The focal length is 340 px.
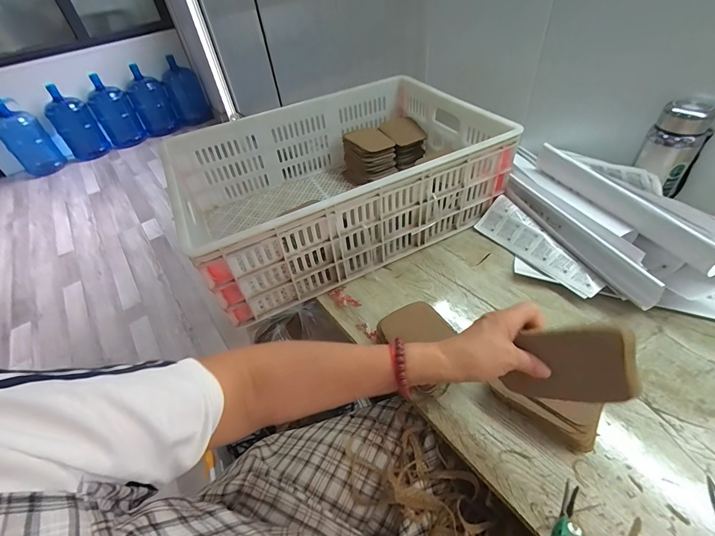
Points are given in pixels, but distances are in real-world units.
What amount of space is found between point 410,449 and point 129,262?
6.419 feet

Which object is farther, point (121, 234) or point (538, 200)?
point (121, 234)

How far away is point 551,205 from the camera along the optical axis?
2.220 ft

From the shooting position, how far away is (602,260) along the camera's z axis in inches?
22.65

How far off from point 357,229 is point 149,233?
2.012m

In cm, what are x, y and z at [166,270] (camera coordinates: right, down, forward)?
(-98.1, 1.0, 174.4)

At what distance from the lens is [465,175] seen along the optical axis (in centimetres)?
62.0

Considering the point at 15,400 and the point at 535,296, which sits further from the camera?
the point at 535,296

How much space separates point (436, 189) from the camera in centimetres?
61.8

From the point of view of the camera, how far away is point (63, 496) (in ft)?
0.525

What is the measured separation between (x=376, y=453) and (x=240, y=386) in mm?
246

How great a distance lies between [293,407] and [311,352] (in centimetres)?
5.3

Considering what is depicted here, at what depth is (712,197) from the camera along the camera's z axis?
0.591 meters

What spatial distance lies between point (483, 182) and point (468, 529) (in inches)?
21.82

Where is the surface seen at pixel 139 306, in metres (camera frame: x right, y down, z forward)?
(-1.053, 0.186, 1.638)

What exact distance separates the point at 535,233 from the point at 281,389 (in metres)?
0.543

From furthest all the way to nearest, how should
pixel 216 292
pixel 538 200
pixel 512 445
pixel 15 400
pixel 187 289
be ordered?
1. pixel 187 289
2. pixel 538 200
3. pixel 216 292
4. pixel 512 445
5. pixel 15 400

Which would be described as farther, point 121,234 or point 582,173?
point 121,234

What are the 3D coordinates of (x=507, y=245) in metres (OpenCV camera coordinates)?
(0.296, -0.045, 0.670)

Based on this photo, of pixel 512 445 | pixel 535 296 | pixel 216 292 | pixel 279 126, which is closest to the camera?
pixel 512 445

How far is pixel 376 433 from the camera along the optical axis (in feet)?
1.560

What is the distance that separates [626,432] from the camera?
1.383 feet

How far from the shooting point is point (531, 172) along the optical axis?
70.9cm
